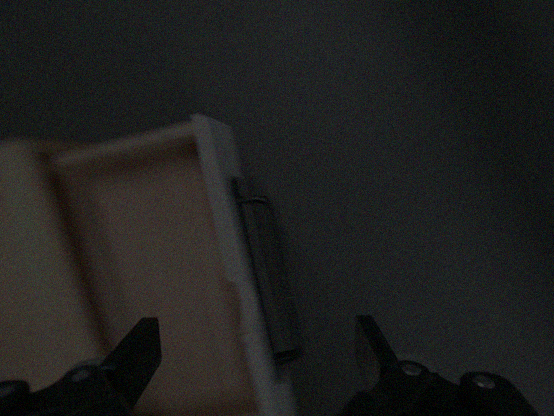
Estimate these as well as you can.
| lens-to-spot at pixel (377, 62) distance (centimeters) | 42 |
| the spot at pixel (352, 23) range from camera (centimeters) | 42 |
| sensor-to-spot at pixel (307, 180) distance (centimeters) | 45 |
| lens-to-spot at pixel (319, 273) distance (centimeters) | 47 |
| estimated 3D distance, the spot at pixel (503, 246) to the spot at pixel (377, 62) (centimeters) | 28 |
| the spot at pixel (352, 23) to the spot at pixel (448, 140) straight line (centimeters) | 19 |
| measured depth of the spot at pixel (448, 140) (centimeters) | 42 |
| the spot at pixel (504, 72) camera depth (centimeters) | 40 |
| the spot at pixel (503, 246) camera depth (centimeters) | 42 |
